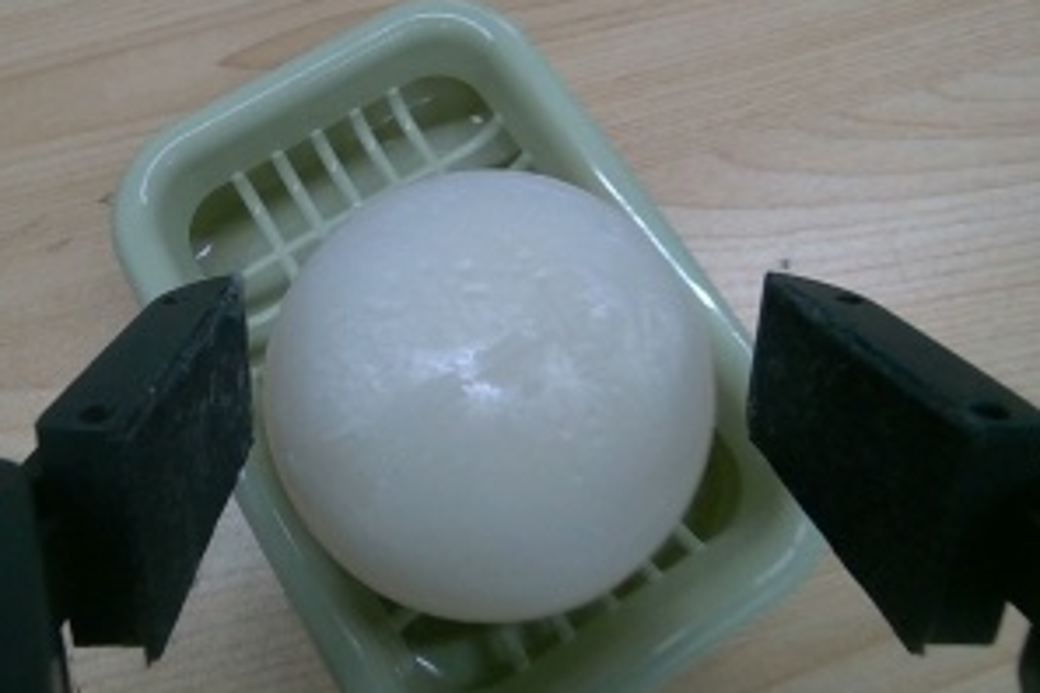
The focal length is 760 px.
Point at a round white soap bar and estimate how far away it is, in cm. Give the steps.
Position in the image: (488, 362)
Edge pixels: (333, 238), (650, 555)
Apparent span = √((650 - 333)² + (555 - 238)²) = 448 px
Real span ≈ 6.3 cm
Depth = focal length × real span / apparent span = 760 × 6.3 / 448 = 10.7 cm
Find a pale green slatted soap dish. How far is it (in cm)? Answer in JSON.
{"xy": [425, 96], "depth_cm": 14.9}
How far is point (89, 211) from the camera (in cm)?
16.8
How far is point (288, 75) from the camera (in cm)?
14.2
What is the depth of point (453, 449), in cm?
9.8
